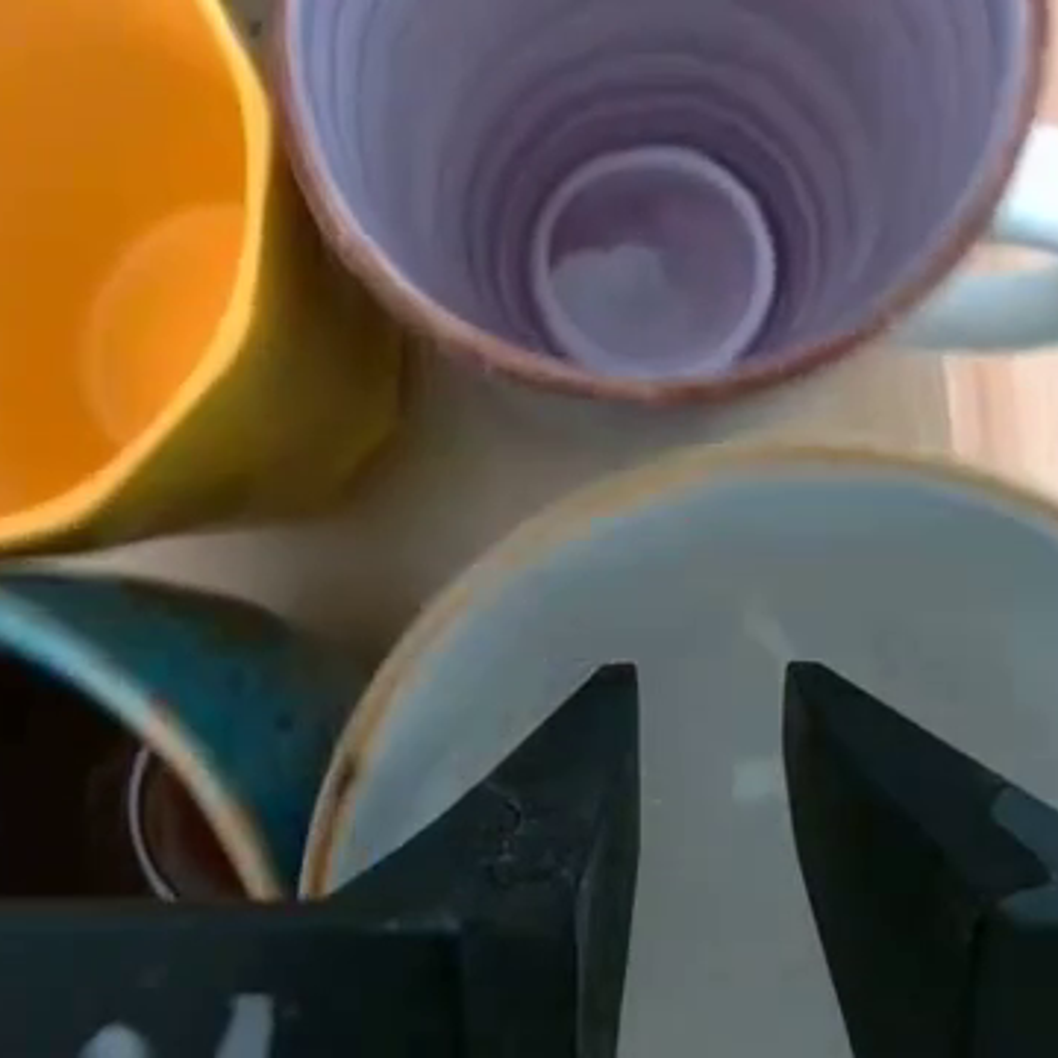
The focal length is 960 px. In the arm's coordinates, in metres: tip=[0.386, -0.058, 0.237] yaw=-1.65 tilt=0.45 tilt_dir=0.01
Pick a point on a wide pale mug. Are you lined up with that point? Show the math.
Wide pale mug: pixel (933, 603)
Spot straight below the gripper: (688, 646)
Offset right in the picture ≈ 0.024 m
Offset up in the picture ≈ 0.011 m
Picture right, in the arm's axes = (cos(yaw), sin(yaw)) = (cos(-1.65), sin(-1.65)) = (-0.079, -0.997)
Picture up, in the arm's axes = (-sin(yaw), cos(yaw)) = (0.997, -0.079)
Move = offset right * picture right + offset up * picture up = 0.024 * (-0.079, -0.997) + 0.011 * (0.997, -0.079) = (0.009, -0.025) m
Target = tip + move = (0.386, -0.058) + (0.009, -0.025) = (0.395, -0.083) m
Length of the move = sqrt(0.009^2 + (-0.025)^2) = 0.027 m
Lined up (within 0.02 m)? 0.027 >= 0.02, so no
